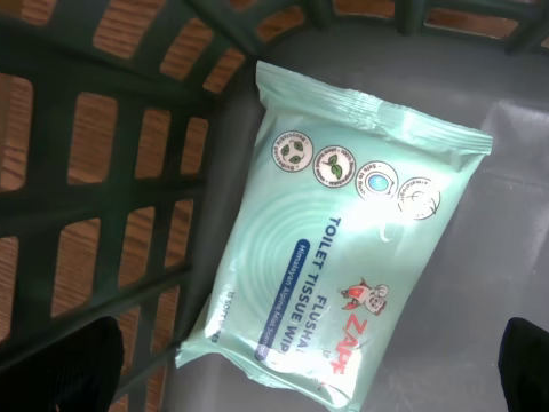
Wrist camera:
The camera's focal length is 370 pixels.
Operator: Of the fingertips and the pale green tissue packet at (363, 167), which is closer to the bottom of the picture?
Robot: The fingertips are nearer the bottom of the picture than the pale green tissue packet at (363, 167).
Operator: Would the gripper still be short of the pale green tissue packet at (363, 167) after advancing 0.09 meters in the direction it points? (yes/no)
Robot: No.
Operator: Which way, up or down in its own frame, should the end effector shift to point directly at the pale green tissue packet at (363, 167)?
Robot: In the tool frame, pointing straight at the pale green tissue packet at (363, 167) requires the gripper to move up.
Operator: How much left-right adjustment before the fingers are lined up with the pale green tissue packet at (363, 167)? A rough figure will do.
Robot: Roughly 2 centimeters to the right for the pale green tissue packet at (363, 167).
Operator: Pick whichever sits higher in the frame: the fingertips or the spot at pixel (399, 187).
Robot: The spot at pixel (399, 187) is higher in the frame.
